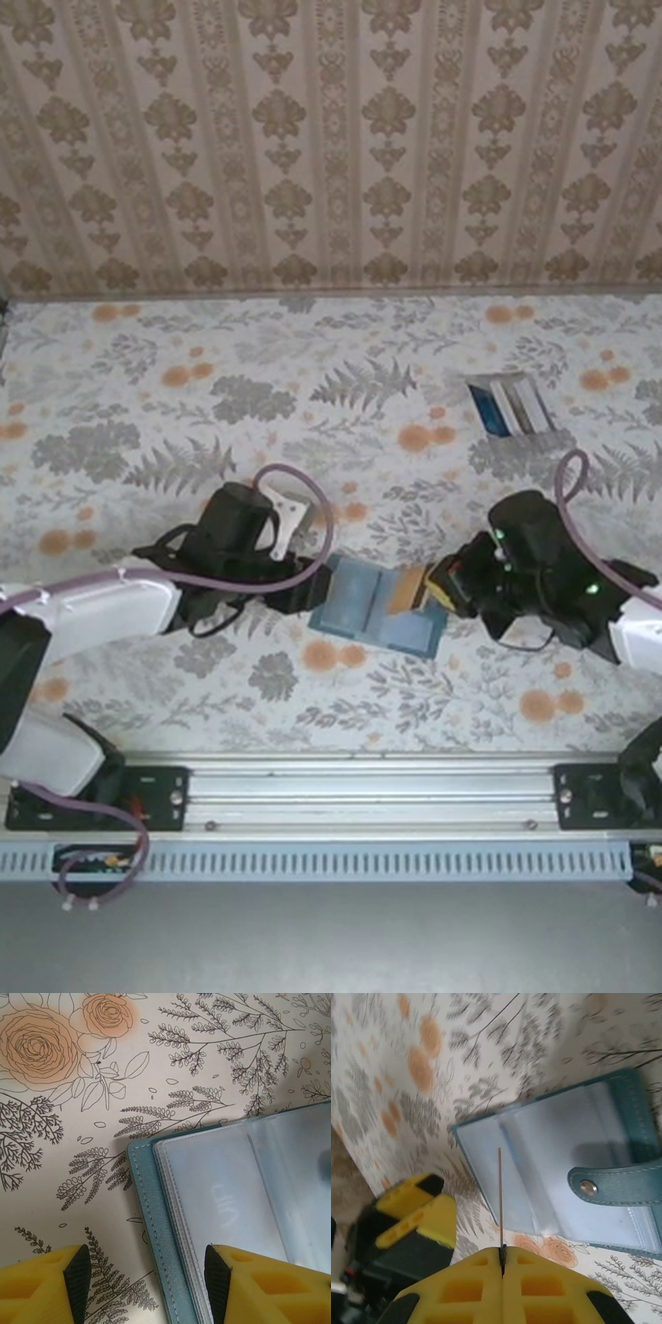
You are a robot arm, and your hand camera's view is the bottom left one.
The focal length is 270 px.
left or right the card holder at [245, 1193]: right
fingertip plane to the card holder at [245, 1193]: 4.6 cm
